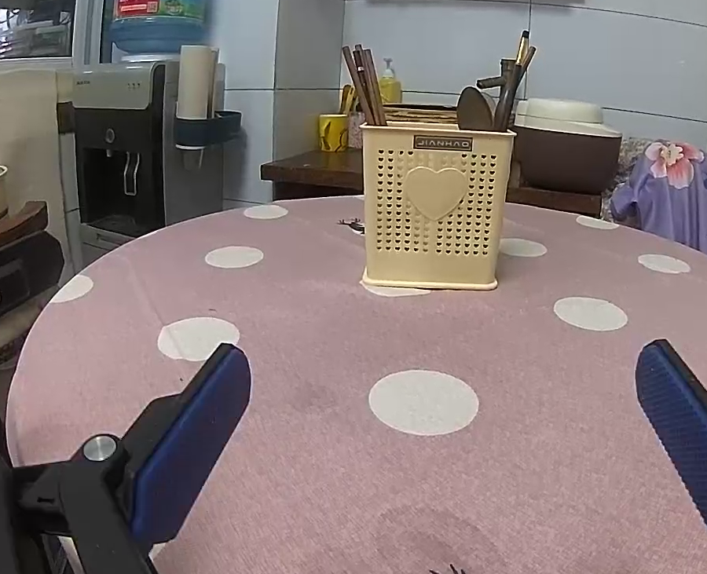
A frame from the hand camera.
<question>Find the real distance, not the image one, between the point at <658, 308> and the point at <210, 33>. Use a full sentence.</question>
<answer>The actual distance between the point at <658, 308> and the point at <210, 33> is close to 1.229 m.</answer>
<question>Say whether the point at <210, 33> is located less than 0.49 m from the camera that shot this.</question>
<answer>no</answer>
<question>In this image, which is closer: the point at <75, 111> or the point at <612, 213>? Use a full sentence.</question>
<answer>In the depth comparison of the point at <75, 111> and the point at <612, 213>, the closer one is the point at <612, 213>.</answer>
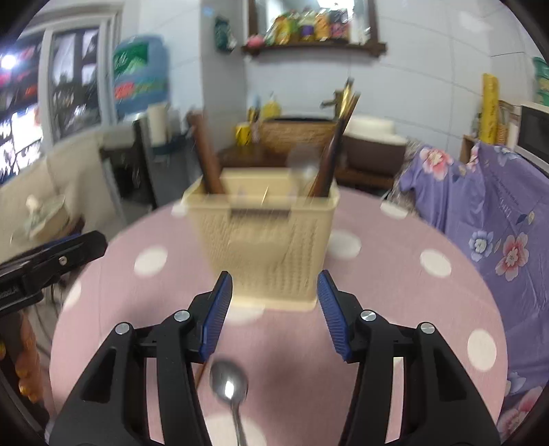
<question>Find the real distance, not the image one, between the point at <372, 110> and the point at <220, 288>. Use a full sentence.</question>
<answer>The actual distance between the point at <372, 110> and the point at <220, 288> is close to 1.145 m.</answer>
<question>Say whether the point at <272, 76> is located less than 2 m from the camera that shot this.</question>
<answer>yes</answer>
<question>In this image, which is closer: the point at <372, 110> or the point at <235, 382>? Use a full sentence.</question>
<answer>In the depth comparison of the point at <372, 110> and the point at <235, 382>, the closer one is the point at <235, 382>.</answer>
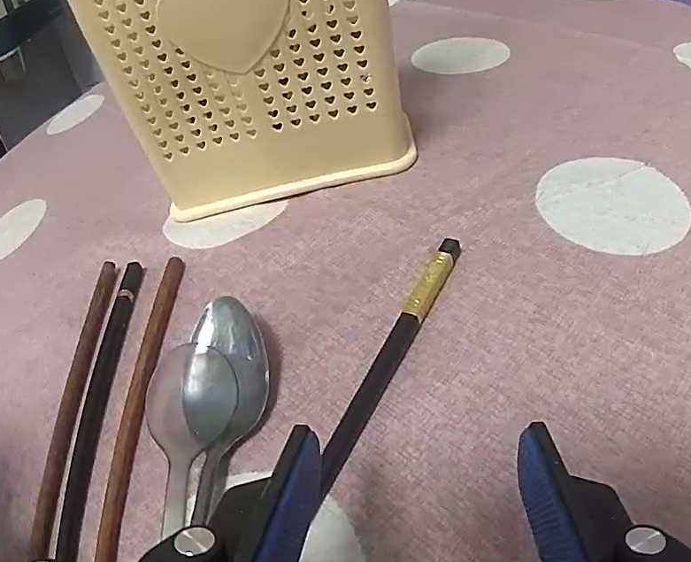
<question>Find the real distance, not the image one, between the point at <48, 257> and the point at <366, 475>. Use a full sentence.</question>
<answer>The actual distance between the point at <48, 257> and the point at <366, 475> is close to 0.246 m.</answer>
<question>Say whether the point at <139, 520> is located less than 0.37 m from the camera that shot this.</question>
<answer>yes</answer>
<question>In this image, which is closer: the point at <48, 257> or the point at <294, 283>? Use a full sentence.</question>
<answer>In the depth comparison of the point at <48, 257> and the point at <294, 283>, the closer one is the point at <294, 283>.</answer>
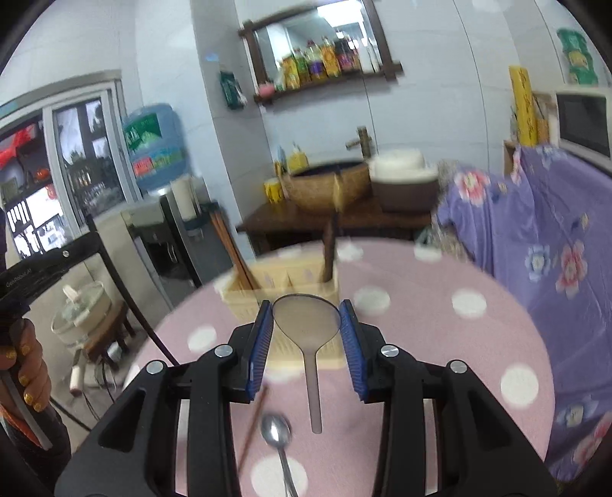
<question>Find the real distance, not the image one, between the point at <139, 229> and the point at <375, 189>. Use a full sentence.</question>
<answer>The actual distance between the point at <139, 229> and the point at <375, 189> is close to 1.071 m.</answer>
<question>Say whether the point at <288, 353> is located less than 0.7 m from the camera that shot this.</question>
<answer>yes</answer>
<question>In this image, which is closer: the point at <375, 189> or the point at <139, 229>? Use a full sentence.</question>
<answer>In the depth comparison of the point at <375, 189> and the point at <139, 229>, the closer one is the point at <375, 189>.</answer>
